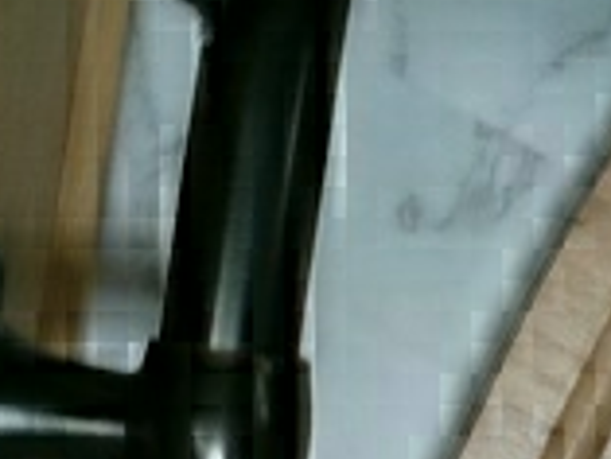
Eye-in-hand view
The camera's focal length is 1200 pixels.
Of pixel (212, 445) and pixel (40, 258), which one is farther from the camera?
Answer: Pixel (40, 258).
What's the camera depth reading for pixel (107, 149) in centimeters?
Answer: 26.2 centimetres.
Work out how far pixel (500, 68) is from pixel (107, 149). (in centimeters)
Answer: 8.7 centimetres.
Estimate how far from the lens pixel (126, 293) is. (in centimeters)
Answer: 26.5 centimetres.
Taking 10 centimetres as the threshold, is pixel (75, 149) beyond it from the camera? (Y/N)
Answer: Y.
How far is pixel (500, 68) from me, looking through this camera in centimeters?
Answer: 26.0 centimetres.
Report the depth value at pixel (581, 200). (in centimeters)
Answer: 24.6 centimetres.
